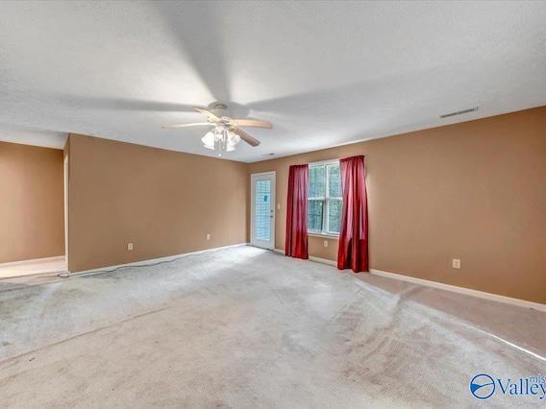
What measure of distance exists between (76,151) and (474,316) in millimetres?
5902

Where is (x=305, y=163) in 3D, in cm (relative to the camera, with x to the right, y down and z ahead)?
(68, -89, 514)

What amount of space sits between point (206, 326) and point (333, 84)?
2.62 meters

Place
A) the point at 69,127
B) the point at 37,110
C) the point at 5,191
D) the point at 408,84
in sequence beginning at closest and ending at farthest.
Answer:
the point at 408,84 → the point at 37,110 → the point at 69,127 → the point at 5,191

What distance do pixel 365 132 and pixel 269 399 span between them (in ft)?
11.9

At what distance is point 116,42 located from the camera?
5.09 feet

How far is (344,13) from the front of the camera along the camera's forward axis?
138cm

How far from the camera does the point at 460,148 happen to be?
10.9 ft

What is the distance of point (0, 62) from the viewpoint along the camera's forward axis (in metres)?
1.73

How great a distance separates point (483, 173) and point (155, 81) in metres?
4.00

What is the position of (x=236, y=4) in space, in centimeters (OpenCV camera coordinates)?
(-20, -111, 129)

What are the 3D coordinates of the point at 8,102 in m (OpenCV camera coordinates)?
(-2.94, -1.14, 2.45)

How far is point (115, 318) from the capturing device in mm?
2401

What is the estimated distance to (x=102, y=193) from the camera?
3949 millimetres

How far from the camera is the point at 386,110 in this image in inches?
113

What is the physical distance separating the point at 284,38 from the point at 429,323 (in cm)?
293

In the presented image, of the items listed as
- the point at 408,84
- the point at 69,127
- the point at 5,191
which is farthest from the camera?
the point at 5,191

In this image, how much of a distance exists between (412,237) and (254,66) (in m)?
3.39

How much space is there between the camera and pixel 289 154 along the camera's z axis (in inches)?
209

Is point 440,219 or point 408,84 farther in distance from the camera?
point 440,219

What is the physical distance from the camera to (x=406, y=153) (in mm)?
3814

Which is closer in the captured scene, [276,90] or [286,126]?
[276,90]

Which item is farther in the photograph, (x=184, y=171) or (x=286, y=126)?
(x=184, y=171)
